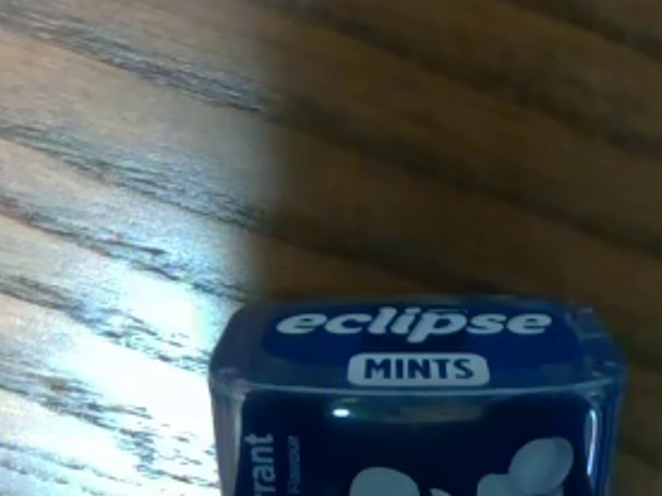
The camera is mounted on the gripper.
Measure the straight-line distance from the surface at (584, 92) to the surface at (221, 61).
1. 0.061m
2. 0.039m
2
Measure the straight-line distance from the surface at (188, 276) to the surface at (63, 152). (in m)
0.020m.
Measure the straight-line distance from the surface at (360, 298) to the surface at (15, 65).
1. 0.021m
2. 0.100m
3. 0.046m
3
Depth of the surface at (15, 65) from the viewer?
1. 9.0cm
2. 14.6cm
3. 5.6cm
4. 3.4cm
1
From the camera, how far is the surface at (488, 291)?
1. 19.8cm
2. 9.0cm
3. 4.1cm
2
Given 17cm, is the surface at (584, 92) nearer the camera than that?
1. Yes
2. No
1
